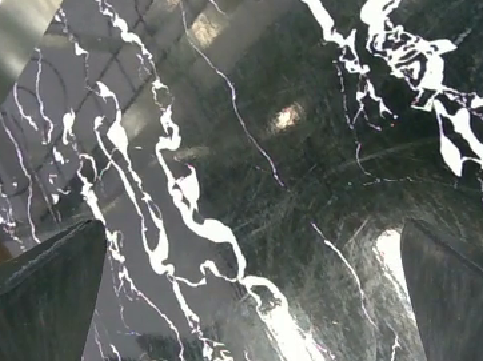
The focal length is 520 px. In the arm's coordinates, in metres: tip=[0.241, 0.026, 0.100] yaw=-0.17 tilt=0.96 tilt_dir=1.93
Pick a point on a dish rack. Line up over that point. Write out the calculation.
Dish rack: at (24, 13)
Spot straight below the gripper: (377, 195)
Error right in the picture ≈ -0.147 m
Error up in the picture ≈ 0.083 m
Picture right, in the arm's axes = (cos(yaw), sin(yaw)) = (cos(-0.17), sin(-0.17)) = (0.986, -0.169)
Picture up, in the arm's axes = (-sin(yaw), cos(yaw)) = (0.169, 0.986)
Move = error right × picture right + error up × picture up = -0.147 × (0.986, -0.169) + 0.083 × (0.169, 0.986) = (-0.131, 0.107) m
Goal = tip + move = (0.241, 0.026) + (-0.131, 0.107) = (0.110, 0.133) m
Length of the move = √((-0.131)² + 0.107²) = 0.169 m
Lined up already (within 0.02 m)? 0.169 ≥ 0.02, so no
